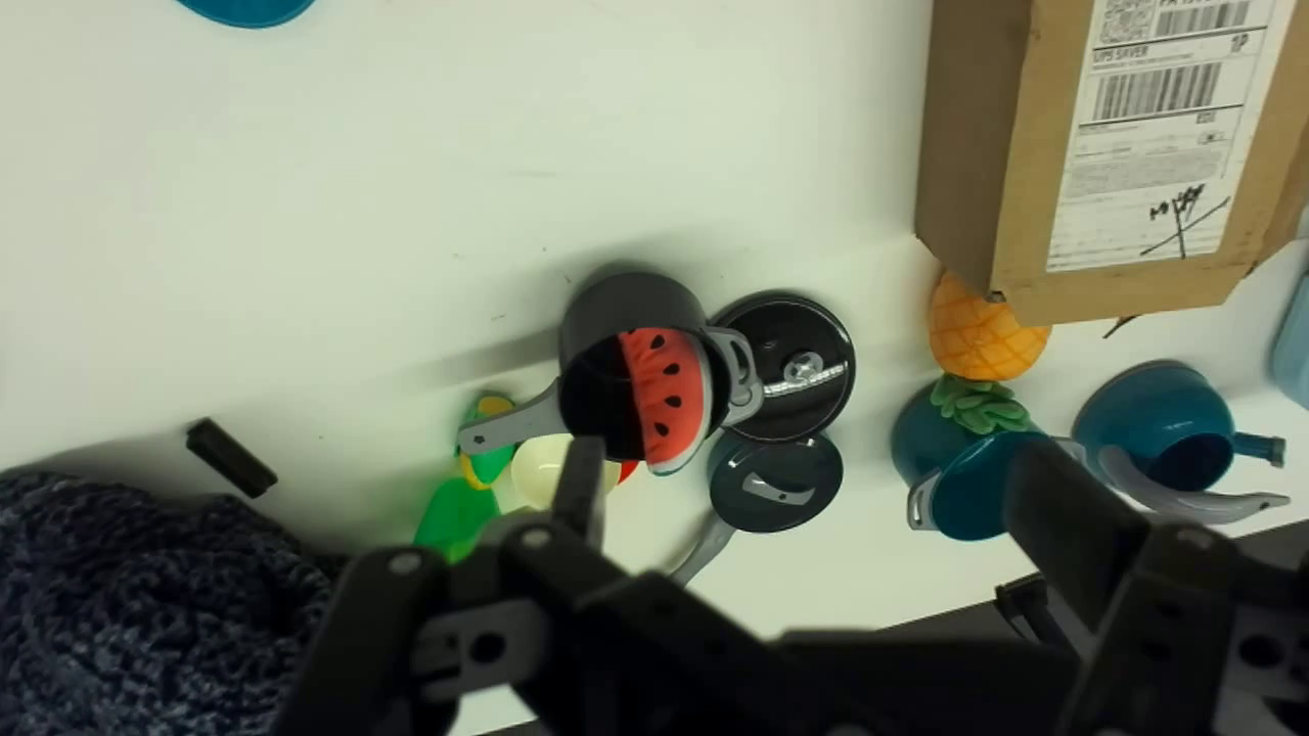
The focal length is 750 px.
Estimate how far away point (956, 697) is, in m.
0.086
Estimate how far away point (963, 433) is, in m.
0.565
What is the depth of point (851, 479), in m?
0.676
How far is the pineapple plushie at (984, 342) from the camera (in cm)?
51.3
